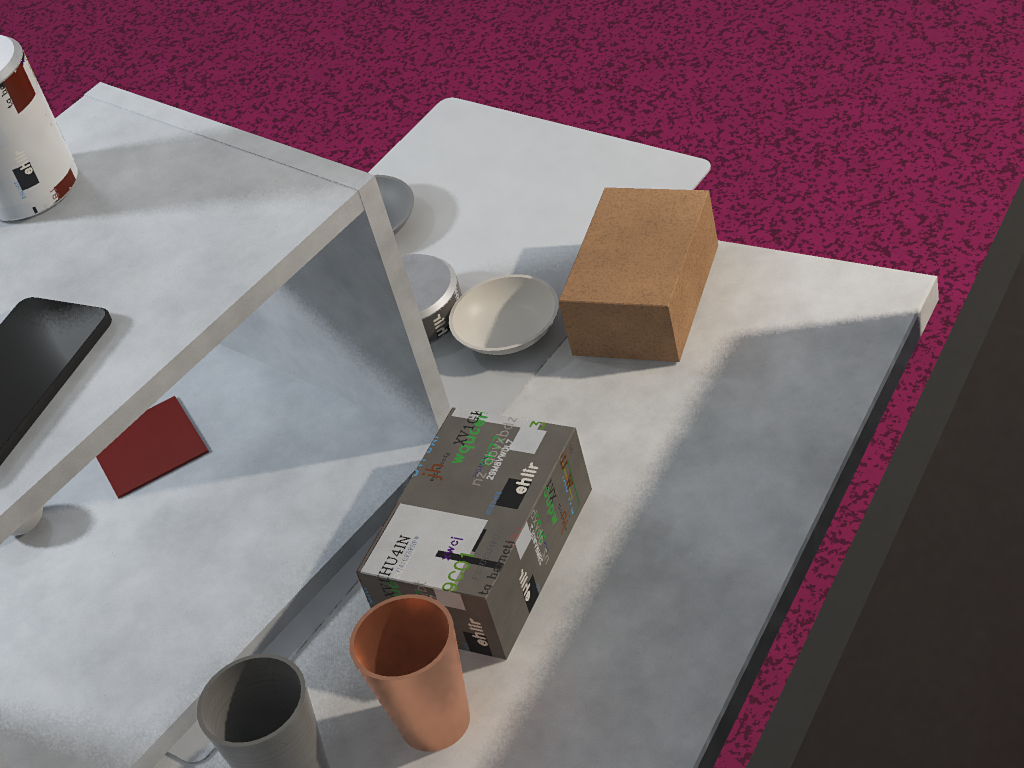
<question>Tell me if the tile at 151,448 is farther away than the box at 481,524.</question>
<answer>Yes</answer>
<question>Say the depth of the bowl at 504,314. No need to be exact. Reply in plain English.</question>
<answer>1.5 m.</answer>
<question>Is the cup at 406,649 at less than 2 m from the camera?</question>
<answer>Yes</answer>
<question>Camera-wise, the spot at pixel 463,523 or the spot at pixel 911,431, which is closer? Reply in plain English.</question>
<answer>The spot at pixel 911,431 is closest.</answer>
<question>If I'm looking through this camera, how far away is the spot at pixel 93,273? No need to be exact. Reply in plain English.</question>
<answer>1.2 m.</answer>
